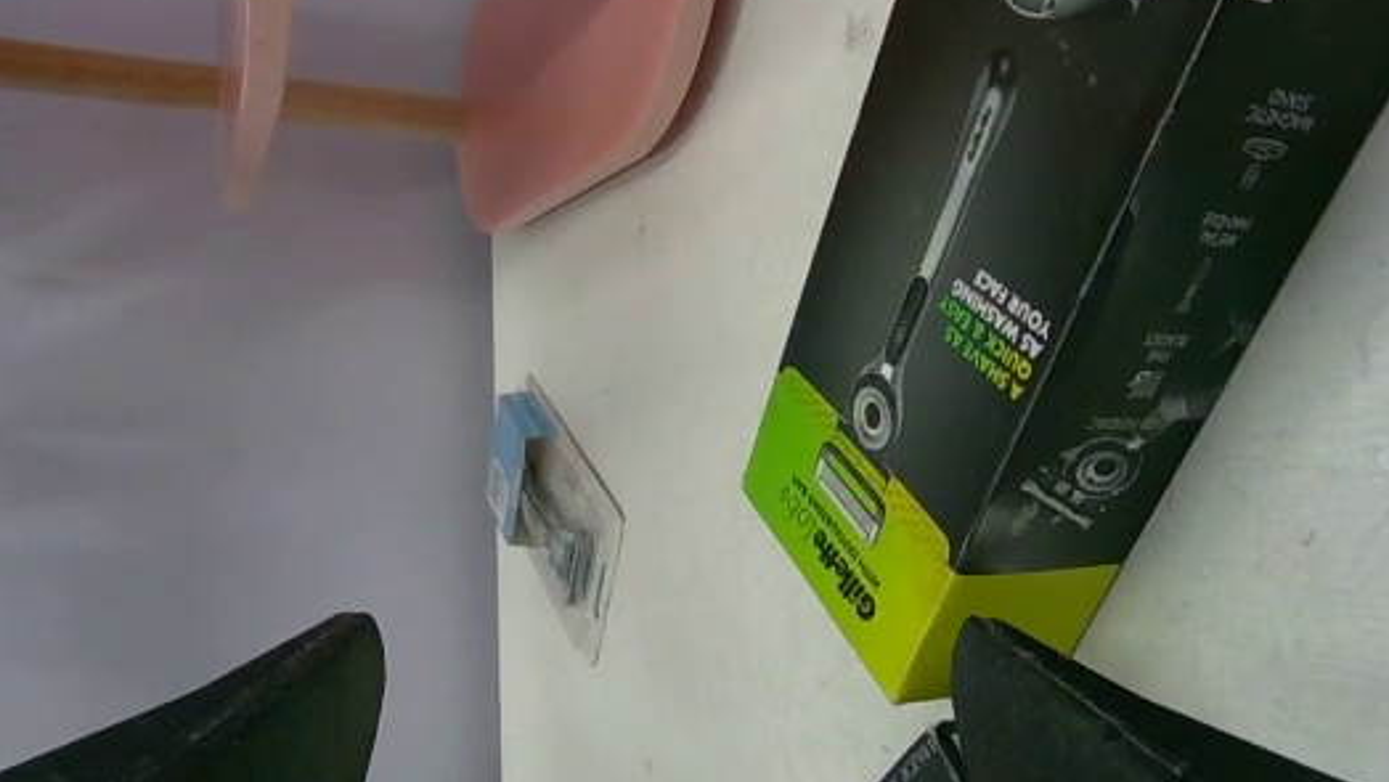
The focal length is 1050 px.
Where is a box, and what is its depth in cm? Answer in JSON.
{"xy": [1130, 91], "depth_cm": 19.3}
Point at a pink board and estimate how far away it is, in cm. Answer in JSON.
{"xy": [595, 11], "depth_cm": 51.2}
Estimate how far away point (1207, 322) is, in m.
0.219
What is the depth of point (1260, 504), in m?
0.227
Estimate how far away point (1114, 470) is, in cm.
23.6
